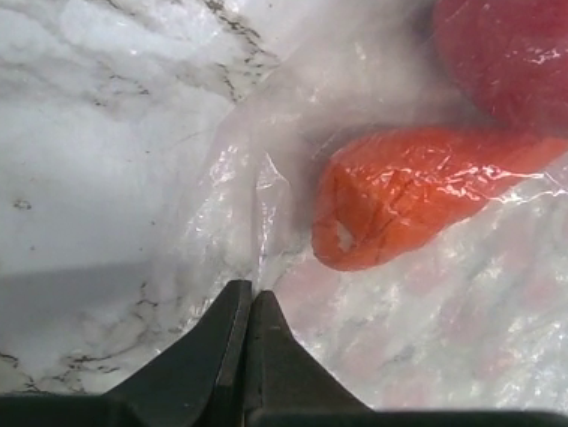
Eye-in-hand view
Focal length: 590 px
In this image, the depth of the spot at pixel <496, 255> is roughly 24.1 centimeters.
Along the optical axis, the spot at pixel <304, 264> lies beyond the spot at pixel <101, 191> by 4.5 centimeters.
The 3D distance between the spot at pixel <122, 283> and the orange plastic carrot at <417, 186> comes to 8.4 centimeters.
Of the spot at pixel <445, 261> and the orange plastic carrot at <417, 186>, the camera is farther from the spot at pixel <445, 261>.
